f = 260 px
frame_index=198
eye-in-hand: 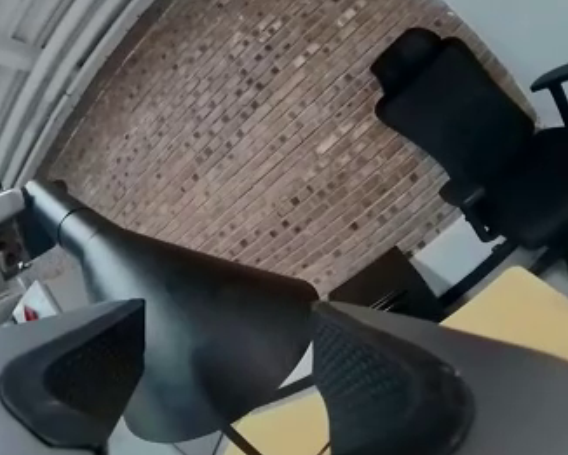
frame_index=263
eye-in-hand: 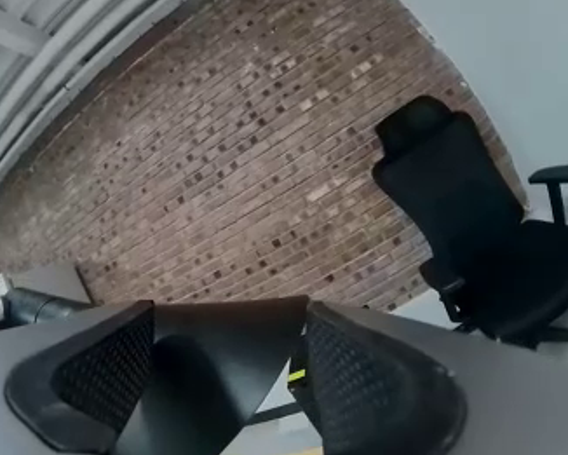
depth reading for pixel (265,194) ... 135 cm.
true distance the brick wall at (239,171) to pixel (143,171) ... 60 cm.
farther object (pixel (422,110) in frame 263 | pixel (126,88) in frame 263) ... Pixel (126,88) in frame 263.
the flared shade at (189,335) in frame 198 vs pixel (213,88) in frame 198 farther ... Pixel (213,88) in frame 198.
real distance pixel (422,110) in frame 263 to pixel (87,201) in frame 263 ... 200 cm.
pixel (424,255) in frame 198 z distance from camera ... 137 cm.
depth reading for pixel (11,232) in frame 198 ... 23 cm.
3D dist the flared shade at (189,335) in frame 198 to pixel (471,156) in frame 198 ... 122 cm.
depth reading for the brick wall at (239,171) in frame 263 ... 134 cm.
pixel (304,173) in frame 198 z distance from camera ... 135 cm.
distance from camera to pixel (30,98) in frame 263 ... 108 cm.
